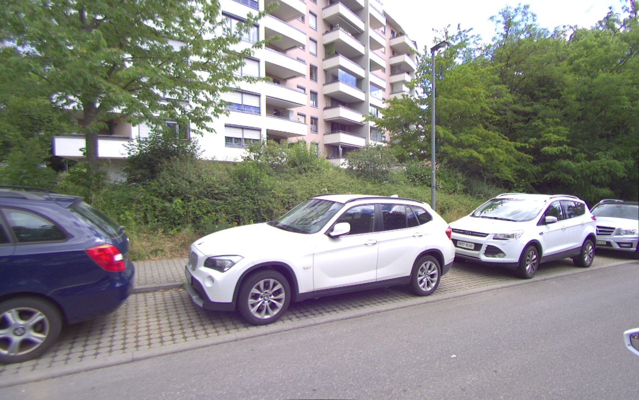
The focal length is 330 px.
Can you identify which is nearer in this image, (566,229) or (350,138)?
(566,229)

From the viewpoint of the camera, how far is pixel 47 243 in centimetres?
310

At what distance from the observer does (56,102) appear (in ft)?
21.5

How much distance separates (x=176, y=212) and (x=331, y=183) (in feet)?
15.6

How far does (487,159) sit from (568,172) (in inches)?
169

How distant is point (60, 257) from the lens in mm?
3110

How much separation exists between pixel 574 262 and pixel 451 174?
22.2ft

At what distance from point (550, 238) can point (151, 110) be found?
899 cm

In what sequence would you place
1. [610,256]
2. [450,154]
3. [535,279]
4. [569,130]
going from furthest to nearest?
[569,130], [450,154], [610,256], [535,279]

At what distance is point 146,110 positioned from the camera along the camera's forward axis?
6.70 m

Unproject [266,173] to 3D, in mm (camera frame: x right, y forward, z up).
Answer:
(-1730, 10200, 869)

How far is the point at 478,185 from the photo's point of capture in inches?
604

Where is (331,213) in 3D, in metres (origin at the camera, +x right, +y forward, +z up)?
(0.13, 4.69, -0.15)

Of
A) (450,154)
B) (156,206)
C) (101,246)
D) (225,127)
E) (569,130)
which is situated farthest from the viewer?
(225,127)

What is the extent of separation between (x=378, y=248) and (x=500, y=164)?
44.9ft

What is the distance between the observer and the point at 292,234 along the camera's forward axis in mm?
4358

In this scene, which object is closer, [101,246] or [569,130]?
[101,246]

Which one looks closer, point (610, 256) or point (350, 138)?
point (610, 256)

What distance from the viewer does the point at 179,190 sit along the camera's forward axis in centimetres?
785

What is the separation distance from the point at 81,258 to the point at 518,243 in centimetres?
709

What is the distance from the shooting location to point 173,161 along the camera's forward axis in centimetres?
845

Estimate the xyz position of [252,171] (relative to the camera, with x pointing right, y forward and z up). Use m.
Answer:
(-1.88, 8.88, 0.80)

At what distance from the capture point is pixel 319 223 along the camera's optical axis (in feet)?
14.6
